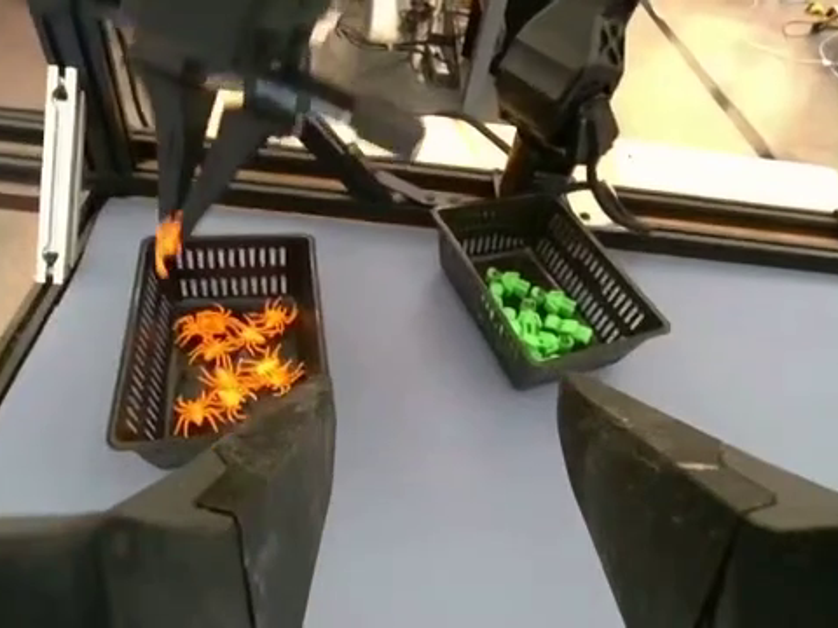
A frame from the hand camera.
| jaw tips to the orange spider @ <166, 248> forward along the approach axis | 17 cm |
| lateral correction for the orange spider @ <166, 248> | Left |
